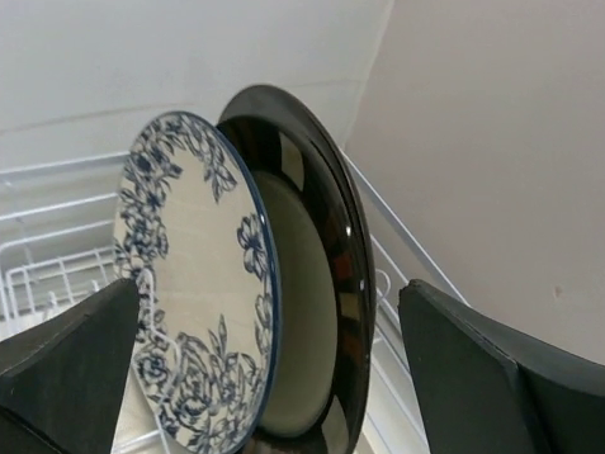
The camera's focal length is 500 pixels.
How far into the scene is pixel (61, 76), counting from the camera (cm)?
36.5
How far into the scene is pixel (274, 104), counting from the camera (cm)?
27.5
How far into the scene is pixel (91, 116), counting from the camera (cm)?
40.1
How far into the scene is pixel (247, 41), counting from the camera (cm)?
42.5
How far into the scene is pixel (336, 424), counting from the camera (cm)?
23.6
